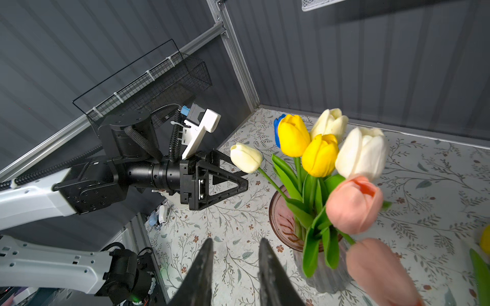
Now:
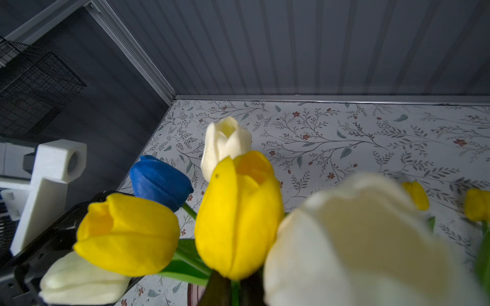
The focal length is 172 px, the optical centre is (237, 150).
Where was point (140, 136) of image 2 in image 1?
[226, 130]
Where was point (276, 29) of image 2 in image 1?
[370, 62]
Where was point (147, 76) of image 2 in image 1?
[244, 86]
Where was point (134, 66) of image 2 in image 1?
[237, 77]
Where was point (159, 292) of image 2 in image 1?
[222, 241]
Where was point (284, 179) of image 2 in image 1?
hidden
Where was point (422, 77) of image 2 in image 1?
out of view
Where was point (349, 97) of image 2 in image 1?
[442, 135]
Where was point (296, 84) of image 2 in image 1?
[380, 112]
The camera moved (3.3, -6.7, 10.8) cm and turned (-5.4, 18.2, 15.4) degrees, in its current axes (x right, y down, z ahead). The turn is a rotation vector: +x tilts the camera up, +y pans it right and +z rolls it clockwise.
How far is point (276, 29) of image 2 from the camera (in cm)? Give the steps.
Same point in image 1: (370, 62)
Lens distortion: small, but non-square pixels can throw off triangulation
Depth ~ 38.3 cm
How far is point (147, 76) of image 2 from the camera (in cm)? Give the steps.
Same point in image 1: (244, 86)
Lens distortion: small, but non-square pixels can throw off triangulation
Depth ~ 65.8 cm
